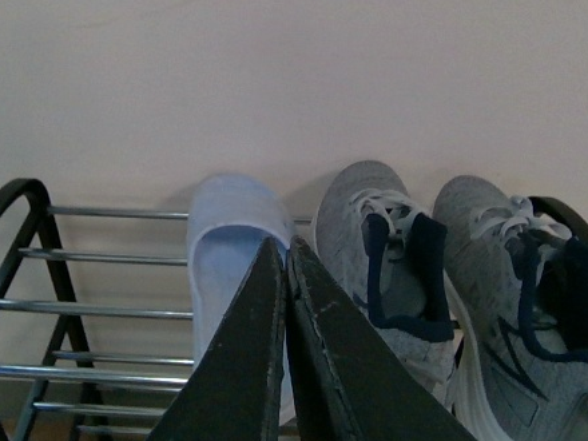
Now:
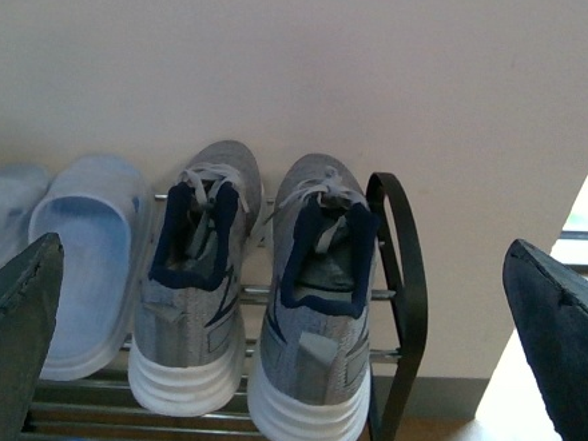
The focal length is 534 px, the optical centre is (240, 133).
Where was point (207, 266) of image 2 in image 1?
moved
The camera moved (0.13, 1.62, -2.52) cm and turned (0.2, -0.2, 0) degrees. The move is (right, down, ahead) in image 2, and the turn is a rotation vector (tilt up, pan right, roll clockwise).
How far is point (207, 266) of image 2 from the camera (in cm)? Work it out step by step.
In image 1: it moved, so can't triangulate
Estimated depth ≈ 35.8 cm
